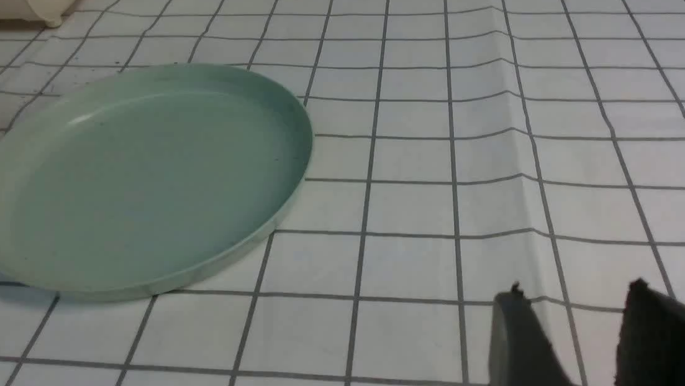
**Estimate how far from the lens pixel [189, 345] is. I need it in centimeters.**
That's 25.1cm.

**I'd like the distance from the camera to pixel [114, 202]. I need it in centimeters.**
It's roughly 31.4cm from the lens.

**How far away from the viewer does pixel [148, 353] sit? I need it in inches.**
Estimated at 9.8in.

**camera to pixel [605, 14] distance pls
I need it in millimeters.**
It's 433mm away.

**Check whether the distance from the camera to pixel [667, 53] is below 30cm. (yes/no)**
No

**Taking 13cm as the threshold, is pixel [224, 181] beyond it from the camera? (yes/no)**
Yes

